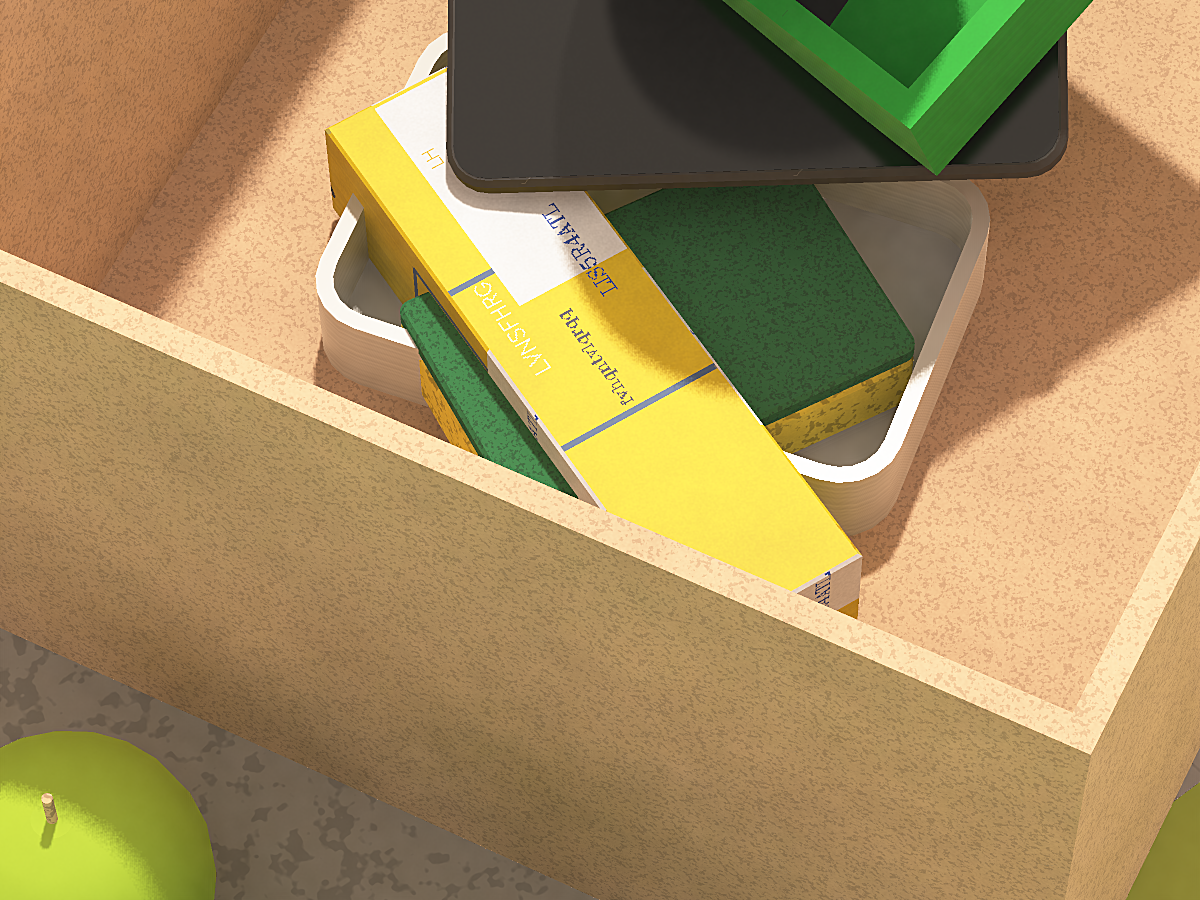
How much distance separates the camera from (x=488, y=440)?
3.622 ft

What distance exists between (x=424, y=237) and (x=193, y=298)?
0.233ft

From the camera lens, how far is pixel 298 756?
3.589ft

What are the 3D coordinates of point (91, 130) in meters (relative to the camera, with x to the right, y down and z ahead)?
(-0.121, -0.076, 1.115)

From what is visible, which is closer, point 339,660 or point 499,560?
point 499,560

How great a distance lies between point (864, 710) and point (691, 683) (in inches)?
1.72

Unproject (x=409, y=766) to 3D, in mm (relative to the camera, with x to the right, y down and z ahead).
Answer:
(-43, 72, 1068)

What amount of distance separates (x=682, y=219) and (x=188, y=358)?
211mm

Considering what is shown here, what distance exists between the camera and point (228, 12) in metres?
1.169

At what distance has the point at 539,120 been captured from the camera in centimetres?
112.1

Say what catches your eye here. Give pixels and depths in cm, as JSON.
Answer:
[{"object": "box", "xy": [586, 351], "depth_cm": 110.4}]

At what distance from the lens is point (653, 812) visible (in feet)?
3.364

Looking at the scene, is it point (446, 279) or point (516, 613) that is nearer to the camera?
point (516, 613)

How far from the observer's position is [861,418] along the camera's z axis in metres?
1.132

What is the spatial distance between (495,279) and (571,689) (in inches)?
6.01

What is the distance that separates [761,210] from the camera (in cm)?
113.6

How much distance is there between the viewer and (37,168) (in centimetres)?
109.3

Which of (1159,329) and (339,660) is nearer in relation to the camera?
(339,660)
